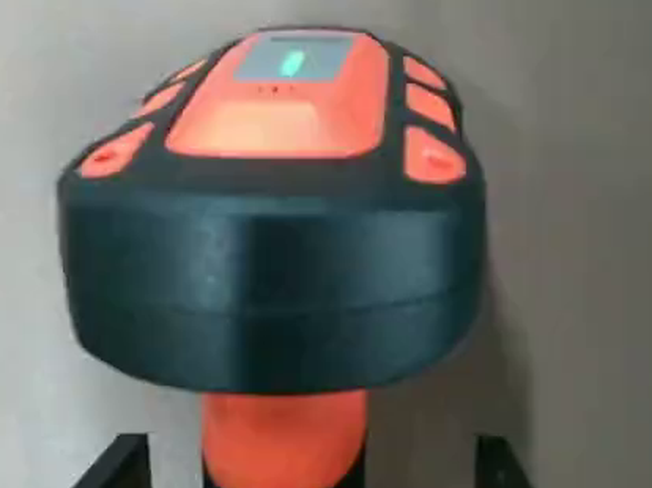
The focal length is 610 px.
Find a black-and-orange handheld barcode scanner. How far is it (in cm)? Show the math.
Position in the image: (271, 238)
Opposite edges: (74, 326), (468, 326)
Size in pixels = 468 - 74 = 394 px
Real size ≈ 5.7 cm
Depth = focal length × real size / size in pixels = 610 × 5.7 / 394 = 8.8 cm
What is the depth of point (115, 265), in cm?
8.3
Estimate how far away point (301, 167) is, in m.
0.089
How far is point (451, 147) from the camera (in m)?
0.101
